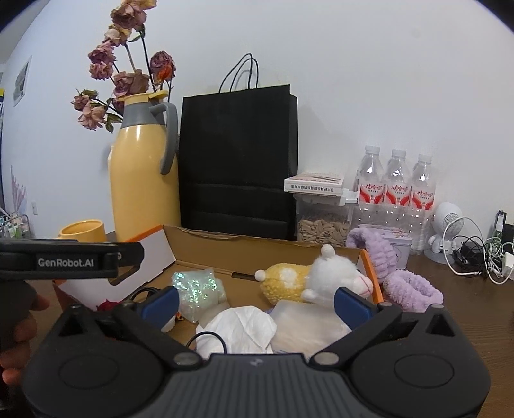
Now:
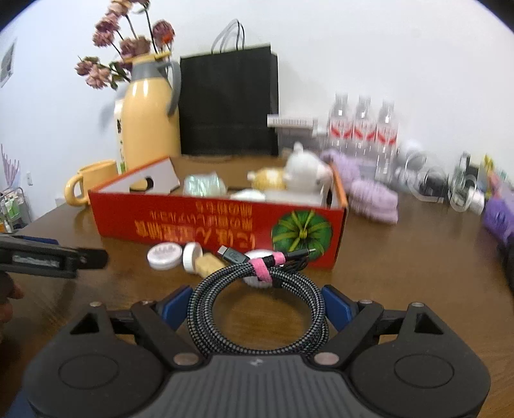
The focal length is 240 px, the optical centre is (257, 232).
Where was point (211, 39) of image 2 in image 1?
[220, 76]
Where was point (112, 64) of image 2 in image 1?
[110, 101]
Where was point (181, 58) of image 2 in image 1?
[184, 97]
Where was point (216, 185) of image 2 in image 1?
[212, 288]
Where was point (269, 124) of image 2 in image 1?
[286, 189]
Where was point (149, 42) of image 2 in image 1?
[147, 77]
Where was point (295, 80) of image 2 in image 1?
[318, 128]
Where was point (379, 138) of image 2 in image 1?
[414, 202]
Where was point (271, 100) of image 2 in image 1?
[289, 155]
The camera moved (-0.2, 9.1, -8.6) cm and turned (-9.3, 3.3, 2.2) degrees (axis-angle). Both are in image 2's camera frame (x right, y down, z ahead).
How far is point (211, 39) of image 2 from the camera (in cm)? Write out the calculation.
Same point in image 1: (220, 76)
Lens distortion: too large to triangulate
Depth ≈ 52.3 cm
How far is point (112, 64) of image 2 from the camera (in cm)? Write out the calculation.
Same point in image 1: (110, 101)
Lens distortion: too large to triangulate
Depth ≈ 47.1 cm
